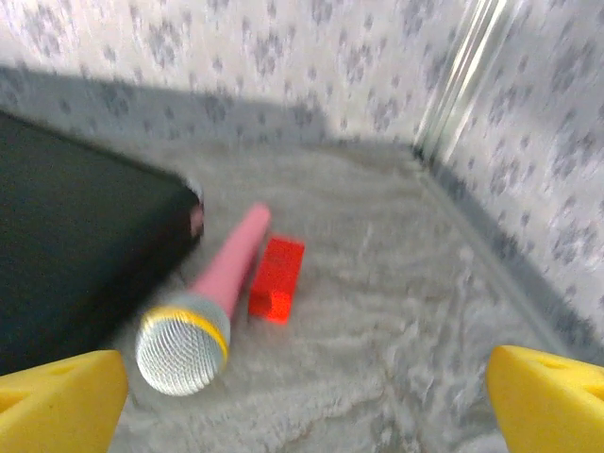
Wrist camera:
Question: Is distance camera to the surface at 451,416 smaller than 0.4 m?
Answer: yes

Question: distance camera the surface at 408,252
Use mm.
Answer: 356 mm

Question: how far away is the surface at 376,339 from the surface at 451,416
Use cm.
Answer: 6.9 cm

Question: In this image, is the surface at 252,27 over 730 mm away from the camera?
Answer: no

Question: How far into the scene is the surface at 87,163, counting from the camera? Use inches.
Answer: 10.7 in

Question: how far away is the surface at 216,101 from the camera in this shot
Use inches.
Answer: 18.1 in

